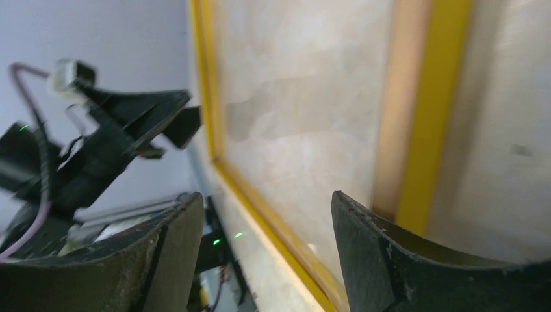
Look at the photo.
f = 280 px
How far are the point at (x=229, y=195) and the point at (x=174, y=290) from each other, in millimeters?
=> 331
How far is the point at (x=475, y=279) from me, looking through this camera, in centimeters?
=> 4.5
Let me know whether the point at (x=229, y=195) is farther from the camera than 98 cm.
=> no
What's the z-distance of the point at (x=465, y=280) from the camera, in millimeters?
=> 47
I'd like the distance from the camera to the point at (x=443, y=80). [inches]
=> 3.7
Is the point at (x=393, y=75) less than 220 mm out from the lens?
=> yes
